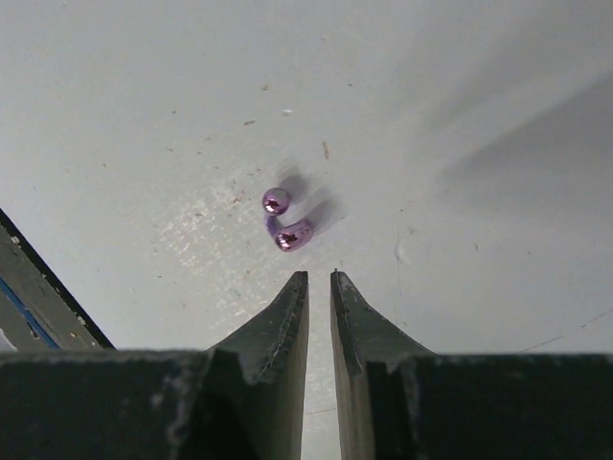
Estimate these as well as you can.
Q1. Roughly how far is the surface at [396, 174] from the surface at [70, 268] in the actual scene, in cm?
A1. 25

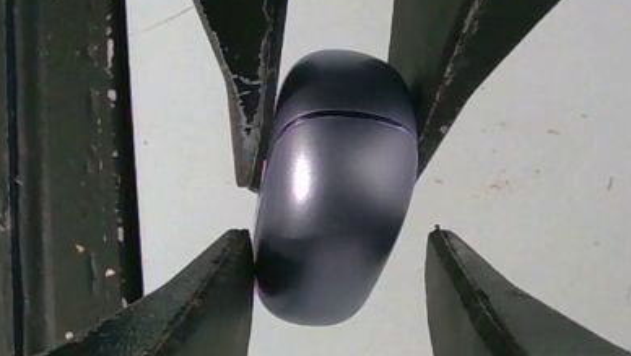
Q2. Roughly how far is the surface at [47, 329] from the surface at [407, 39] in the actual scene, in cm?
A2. 30

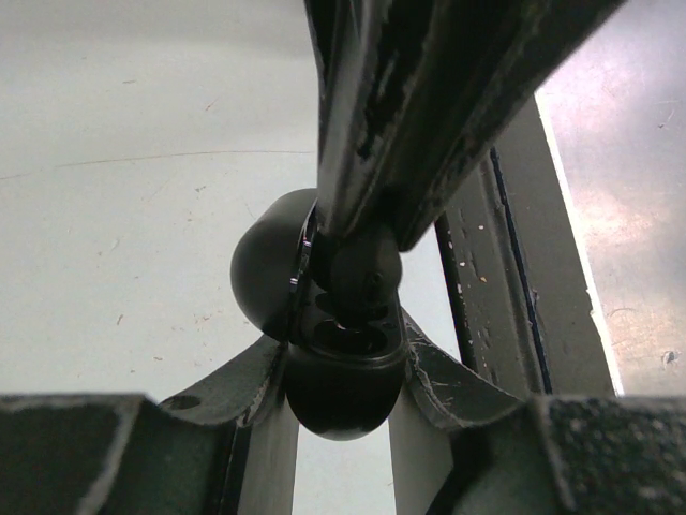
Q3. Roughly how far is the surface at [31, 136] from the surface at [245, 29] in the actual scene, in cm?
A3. 19

